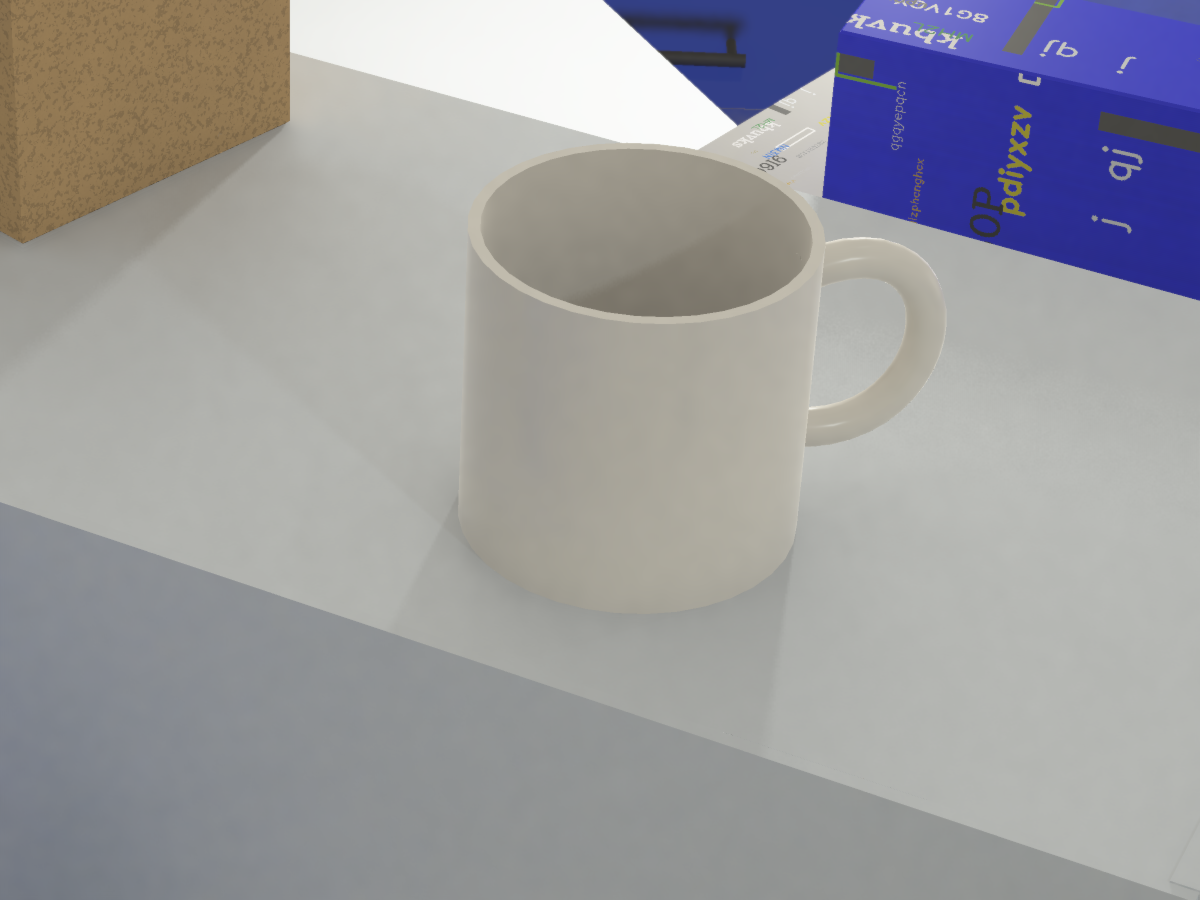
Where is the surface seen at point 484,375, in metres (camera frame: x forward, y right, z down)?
(0.786, -0.027, -0.017)

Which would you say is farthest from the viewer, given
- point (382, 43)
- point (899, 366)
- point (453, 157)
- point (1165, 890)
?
point (382, 43)

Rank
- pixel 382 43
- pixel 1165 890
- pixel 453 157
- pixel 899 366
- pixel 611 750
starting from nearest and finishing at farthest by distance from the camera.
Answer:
pixel 1165 890 → pixel 611 750 → pixel 899 366 → pixel 453 157 → pixel 382 43

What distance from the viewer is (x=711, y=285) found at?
836 mm

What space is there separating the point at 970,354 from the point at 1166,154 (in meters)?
0.13

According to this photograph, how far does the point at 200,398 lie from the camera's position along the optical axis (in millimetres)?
865

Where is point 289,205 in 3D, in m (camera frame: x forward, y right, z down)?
(0.949, -0.087, -0.069)

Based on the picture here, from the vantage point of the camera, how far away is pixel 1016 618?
2.639ft

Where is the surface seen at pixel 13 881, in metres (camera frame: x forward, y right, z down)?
(0.892, -0.155, 0.114)

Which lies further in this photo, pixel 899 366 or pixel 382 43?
pixel 382 43

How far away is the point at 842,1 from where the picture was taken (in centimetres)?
262.3

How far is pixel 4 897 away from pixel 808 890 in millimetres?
243

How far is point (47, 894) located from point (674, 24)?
5.949 ft

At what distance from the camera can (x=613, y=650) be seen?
30.94 inches

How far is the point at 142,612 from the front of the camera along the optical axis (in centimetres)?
82.0

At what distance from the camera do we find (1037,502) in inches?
33.29

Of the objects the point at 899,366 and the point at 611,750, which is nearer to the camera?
the point at 611,750

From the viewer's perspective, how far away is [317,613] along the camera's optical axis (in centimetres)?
79.4

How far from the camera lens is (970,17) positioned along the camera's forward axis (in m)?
1.02

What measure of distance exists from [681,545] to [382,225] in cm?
19.3

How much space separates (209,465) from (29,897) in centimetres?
13.7

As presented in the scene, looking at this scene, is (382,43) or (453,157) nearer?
(453,157)

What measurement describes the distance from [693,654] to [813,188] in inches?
14.50
